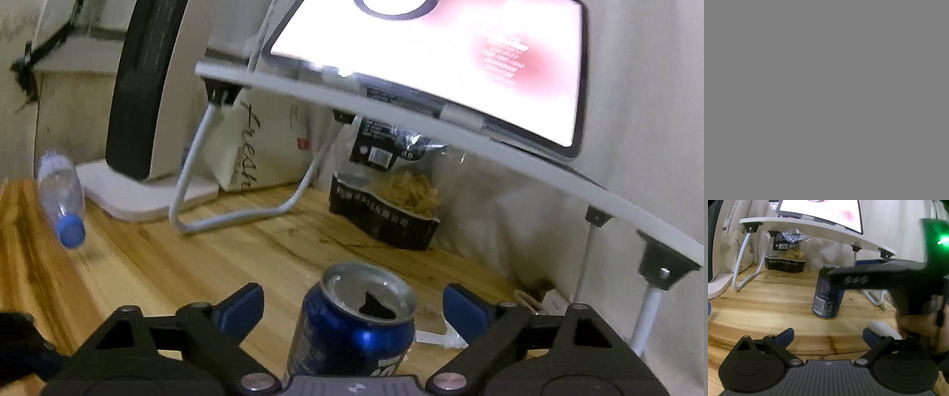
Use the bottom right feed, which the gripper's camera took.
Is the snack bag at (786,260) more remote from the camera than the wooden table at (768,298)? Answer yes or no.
Yes.
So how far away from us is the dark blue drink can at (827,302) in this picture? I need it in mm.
Somewhere near 233mm.
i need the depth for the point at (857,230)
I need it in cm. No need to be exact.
The camera is 26cm from the point at (857,230).
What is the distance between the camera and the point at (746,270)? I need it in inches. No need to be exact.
18in or so.
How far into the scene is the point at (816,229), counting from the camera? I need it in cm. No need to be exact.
Estimated at 23cm.
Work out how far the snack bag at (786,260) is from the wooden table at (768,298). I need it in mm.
Looks like 314mm.
